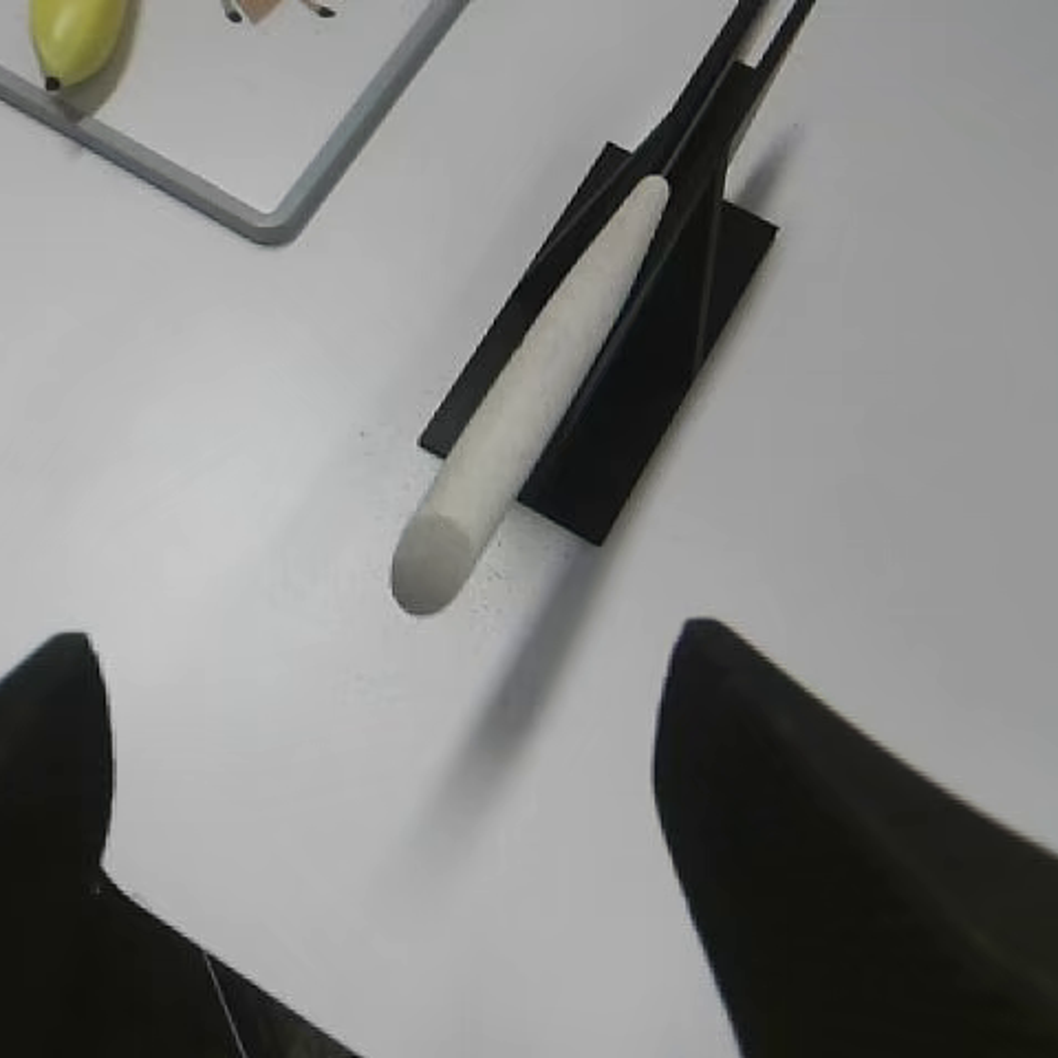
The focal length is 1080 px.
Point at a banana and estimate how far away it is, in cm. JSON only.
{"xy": [87, 49], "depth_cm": 42.4}
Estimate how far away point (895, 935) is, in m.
0.07
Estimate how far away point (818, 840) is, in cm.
8.2
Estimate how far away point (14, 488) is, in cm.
39.5
